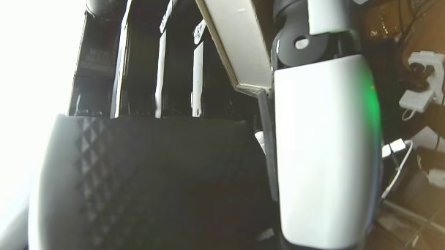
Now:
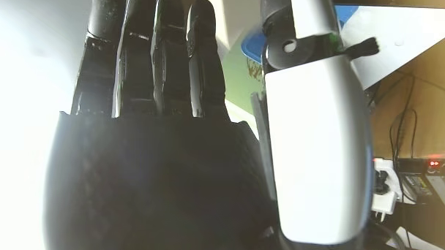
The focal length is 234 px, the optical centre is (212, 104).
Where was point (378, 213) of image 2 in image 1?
[408, 110]
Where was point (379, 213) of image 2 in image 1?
[409, 110]
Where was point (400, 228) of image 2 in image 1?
[427, 128]
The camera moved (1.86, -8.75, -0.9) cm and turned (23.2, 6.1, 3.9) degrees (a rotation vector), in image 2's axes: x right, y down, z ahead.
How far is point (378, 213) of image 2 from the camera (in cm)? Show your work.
Match in image 1: (408, 110)
Lens distortion: too large to triangulate
Depth by eye ≈ 76.9 cm
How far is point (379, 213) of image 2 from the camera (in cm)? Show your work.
Match in image 1: (409, 110)
Lens distortion: too large to triangulate
Depth by eye ≈ 76.6 cm
